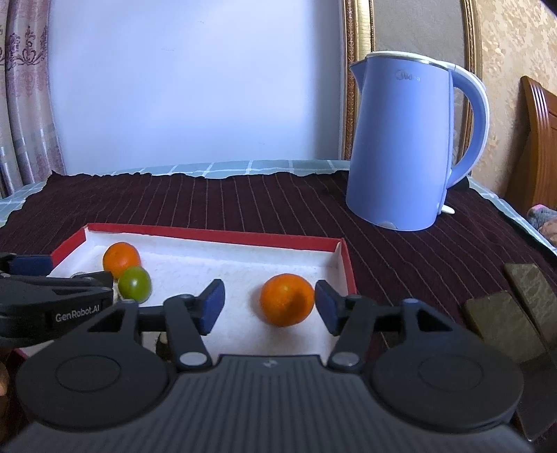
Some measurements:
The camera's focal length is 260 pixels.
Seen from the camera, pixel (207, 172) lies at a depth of 53.8 cm.
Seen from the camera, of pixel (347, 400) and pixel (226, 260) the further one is pixel (226, 260).
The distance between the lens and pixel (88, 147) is 86.7 cm.
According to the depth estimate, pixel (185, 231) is 26.4 cm from the camera.
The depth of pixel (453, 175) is 30.3 cm.
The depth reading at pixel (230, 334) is 19.1 cm.
